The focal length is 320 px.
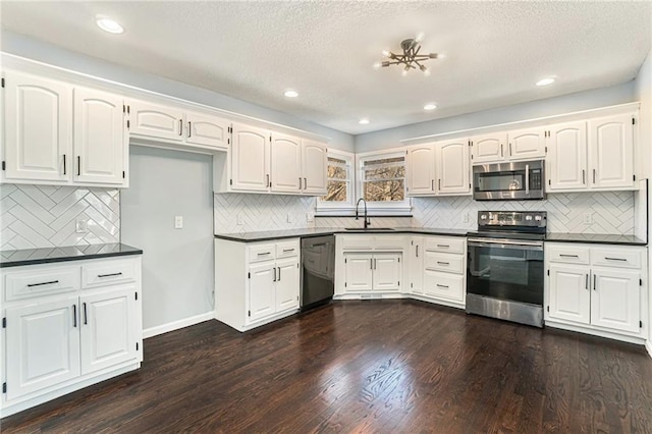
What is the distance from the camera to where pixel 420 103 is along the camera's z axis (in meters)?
3.97

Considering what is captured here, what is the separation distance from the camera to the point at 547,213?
12.4 feet

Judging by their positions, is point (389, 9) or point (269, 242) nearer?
point (389, 9)

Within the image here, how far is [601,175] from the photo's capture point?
10.6 feet

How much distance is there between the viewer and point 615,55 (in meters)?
2.74

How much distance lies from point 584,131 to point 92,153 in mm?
4619

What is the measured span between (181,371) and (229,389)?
0.52 metres

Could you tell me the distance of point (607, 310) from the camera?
9.87 feet

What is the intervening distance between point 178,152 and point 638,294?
4609mm

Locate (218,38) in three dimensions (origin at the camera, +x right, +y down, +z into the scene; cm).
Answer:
(-83, -138, 245)

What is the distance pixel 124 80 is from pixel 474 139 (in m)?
3.91

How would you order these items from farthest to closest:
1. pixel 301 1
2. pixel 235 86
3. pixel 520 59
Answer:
pixel 235 86, pixel 520 59, pixel 301 1

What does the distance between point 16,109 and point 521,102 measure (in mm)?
4928

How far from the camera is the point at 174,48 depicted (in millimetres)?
2586

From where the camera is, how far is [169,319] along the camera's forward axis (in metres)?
3.30

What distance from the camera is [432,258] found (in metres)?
4.12

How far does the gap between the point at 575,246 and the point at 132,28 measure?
4.31 m

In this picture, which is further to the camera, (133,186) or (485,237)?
(485,237)

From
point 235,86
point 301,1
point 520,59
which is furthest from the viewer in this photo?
point 235,86

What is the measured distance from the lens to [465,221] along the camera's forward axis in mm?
4434

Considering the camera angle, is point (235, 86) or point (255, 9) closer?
point (255, 9)

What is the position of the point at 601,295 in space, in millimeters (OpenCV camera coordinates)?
(2640, 756, 3041)

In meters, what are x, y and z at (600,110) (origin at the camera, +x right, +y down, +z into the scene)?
(2.77, -1.07, 3.20)
